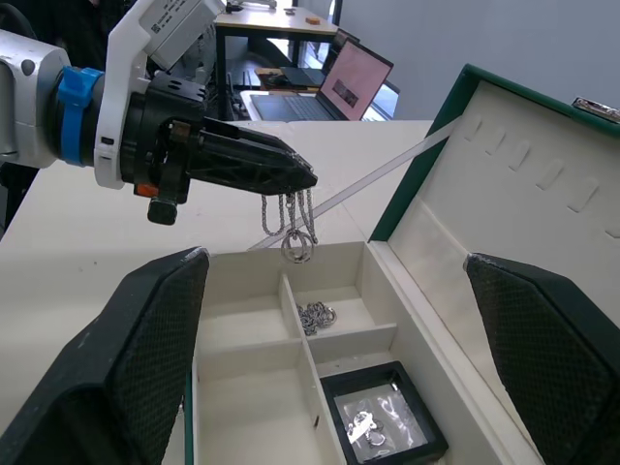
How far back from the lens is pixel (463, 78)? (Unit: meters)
0.290 meters
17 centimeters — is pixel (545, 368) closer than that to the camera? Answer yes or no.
Yes
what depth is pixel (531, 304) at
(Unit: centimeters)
7.5 centimeters
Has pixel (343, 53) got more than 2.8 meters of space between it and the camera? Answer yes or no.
No
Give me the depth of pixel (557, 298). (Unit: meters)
0.071 meters
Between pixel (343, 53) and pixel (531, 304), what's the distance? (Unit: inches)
49.8 inches
